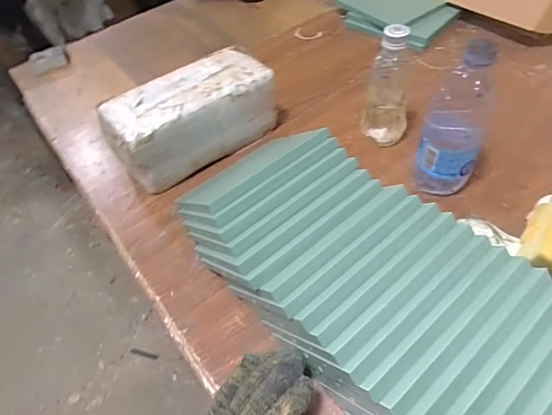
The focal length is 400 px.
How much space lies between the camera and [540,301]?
1.010 feet

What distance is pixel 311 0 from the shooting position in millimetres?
834

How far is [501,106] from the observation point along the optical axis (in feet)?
2.004

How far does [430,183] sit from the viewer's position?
0.519 meters

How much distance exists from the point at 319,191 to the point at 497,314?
0.194 m

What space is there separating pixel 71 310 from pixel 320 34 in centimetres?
111.5

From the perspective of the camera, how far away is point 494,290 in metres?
0.318

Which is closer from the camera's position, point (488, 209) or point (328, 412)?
point (328, 412)

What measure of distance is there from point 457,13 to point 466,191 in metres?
0.435

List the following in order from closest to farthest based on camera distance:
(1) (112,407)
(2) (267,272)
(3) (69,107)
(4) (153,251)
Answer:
1. (2) (267,272)
2. (4) (153,251)
3. (3) (69,107)
4. (1) (112,407)

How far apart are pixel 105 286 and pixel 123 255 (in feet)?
3.087

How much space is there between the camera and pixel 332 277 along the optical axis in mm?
343

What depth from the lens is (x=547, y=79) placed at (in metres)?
0.645

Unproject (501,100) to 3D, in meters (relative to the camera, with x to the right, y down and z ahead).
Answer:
(0.352, -0.167, 0.622)

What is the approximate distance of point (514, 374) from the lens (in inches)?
10.96

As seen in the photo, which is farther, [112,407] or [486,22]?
[112,407]

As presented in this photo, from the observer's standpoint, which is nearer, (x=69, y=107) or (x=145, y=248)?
(x=145, y=248)

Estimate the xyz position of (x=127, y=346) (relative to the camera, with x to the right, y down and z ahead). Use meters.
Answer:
(-0.457, 0.427, 1.224)

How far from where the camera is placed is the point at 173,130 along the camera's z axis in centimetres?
48.5

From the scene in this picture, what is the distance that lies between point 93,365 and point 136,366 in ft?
0.403

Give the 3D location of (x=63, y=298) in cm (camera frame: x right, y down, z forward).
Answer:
(-68.4, 29.3, 128.1)

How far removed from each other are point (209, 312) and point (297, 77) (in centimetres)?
44.4

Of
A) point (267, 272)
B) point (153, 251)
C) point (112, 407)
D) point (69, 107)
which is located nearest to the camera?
point (267, 272)
